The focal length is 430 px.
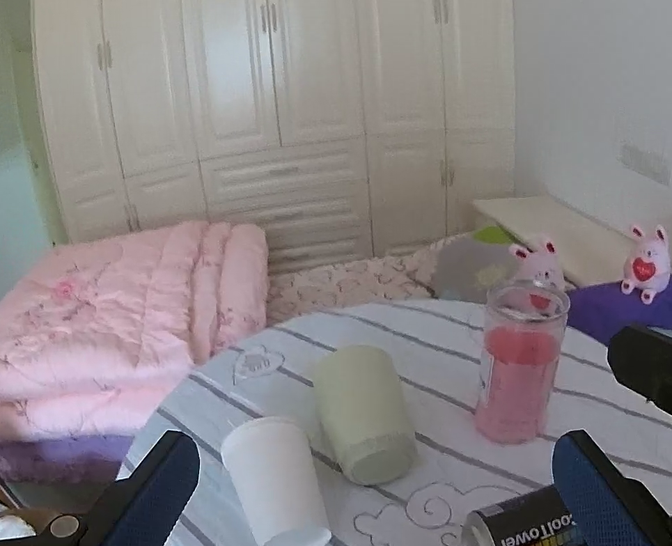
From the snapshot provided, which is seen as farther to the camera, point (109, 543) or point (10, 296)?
point (10, 296)

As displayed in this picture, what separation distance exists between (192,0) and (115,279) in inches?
52.37

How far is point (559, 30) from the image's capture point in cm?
144.0

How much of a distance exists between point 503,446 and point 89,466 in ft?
3.229

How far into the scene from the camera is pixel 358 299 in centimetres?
147.5

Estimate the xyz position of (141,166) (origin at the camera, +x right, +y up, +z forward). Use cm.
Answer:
(-93.8, 52.2, 188.1)

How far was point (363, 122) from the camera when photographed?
1938mm

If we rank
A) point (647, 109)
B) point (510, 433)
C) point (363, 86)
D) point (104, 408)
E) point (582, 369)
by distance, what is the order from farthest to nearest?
point (363, 86) → point (647, 109) → point (104, 408) → point (582, 369) → point (510, 433)

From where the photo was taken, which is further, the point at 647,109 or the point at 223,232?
the point at 223,232

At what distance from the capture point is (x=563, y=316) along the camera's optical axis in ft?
0.951

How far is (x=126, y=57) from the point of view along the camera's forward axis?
1.657m

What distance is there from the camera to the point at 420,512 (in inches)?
11.23

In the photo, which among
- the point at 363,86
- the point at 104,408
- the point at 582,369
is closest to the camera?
the point at 582,369

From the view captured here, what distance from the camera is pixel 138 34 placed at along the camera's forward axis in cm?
162.1

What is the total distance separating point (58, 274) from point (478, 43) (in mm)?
2053

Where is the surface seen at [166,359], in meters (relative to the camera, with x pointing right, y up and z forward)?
(-0.357, -0.174, 0.839)

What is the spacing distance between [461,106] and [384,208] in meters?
0.646

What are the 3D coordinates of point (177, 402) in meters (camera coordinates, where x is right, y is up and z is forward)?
(-0.175, -0.137, 0.431)

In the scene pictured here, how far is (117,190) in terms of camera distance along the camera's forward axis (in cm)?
190.3

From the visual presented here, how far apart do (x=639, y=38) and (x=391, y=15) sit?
3.632 ft

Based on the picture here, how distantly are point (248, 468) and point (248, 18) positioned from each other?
1.937m

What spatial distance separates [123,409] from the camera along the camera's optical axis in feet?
2.665

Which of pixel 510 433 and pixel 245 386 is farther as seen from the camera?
pixel 245 386
